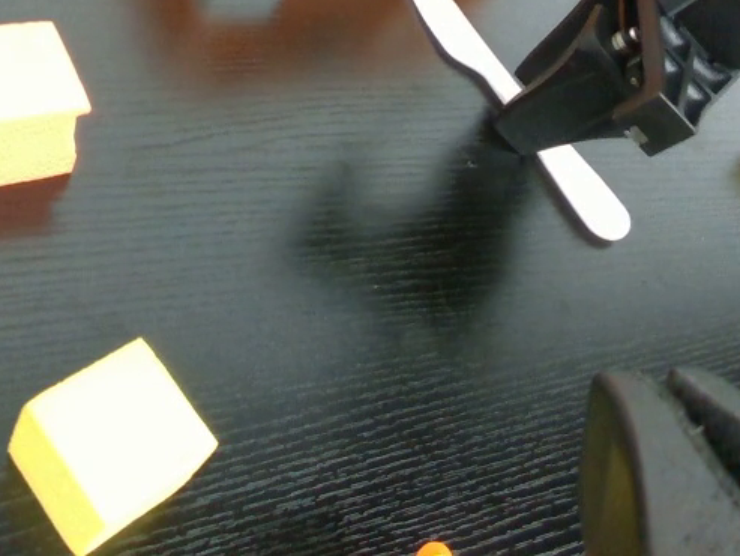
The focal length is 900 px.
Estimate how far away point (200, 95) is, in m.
0.36
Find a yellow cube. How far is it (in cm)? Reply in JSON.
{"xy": [114, 439], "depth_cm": 23.1}
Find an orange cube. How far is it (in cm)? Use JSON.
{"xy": [6, 93], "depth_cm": 28.0}
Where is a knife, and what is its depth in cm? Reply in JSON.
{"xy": [587, 194], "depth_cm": 40.7}
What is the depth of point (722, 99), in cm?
49.8
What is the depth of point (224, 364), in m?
0.30
